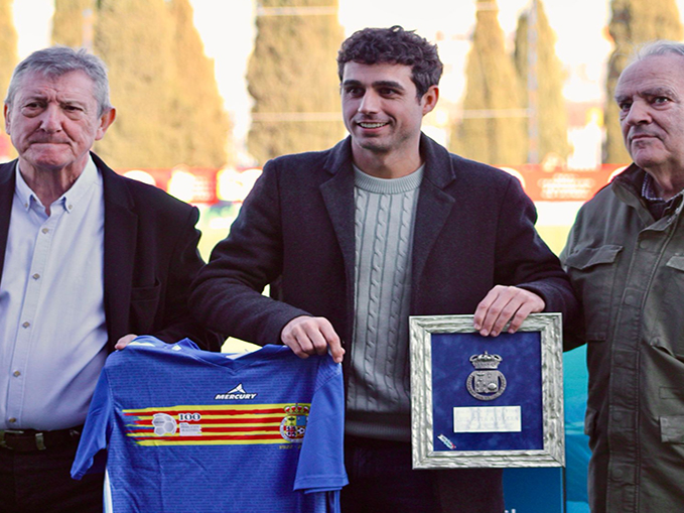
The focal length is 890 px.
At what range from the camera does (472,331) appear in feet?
8.79

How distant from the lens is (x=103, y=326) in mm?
2886

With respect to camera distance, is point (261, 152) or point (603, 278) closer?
point (603, 278)

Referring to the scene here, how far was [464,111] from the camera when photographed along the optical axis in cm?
2916

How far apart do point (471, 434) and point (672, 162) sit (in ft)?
3.36

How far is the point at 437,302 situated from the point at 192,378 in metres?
0.79

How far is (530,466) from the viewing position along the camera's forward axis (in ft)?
8.76

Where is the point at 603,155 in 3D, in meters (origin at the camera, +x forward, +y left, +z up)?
(26.87, -7.96, 3.06)

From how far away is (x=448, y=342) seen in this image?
2684 millimetres

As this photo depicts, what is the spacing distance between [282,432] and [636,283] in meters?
1.16

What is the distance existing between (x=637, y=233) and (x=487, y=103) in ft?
89.2

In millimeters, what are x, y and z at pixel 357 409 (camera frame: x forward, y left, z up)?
(2751, -47, -472)

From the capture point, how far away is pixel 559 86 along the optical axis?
3160cm

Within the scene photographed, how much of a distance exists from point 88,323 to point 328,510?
0.96 metres

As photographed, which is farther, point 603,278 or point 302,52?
point 302,52

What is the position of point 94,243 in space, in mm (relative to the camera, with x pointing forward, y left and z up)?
(2941, 806, 43)

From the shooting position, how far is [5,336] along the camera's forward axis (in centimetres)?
282

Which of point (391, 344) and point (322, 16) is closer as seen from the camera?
point (391, 344)

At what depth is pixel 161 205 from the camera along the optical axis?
10.0ft

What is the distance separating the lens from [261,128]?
91.9ft

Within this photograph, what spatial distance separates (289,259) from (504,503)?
1134 millimetres
